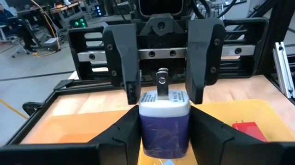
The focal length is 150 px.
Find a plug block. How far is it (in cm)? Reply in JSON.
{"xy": [164, 120], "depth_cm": 8.5}
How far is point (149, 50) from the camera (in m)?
0.144
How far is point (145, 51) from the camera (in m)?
0.144
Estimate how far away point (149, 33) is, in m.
0.153
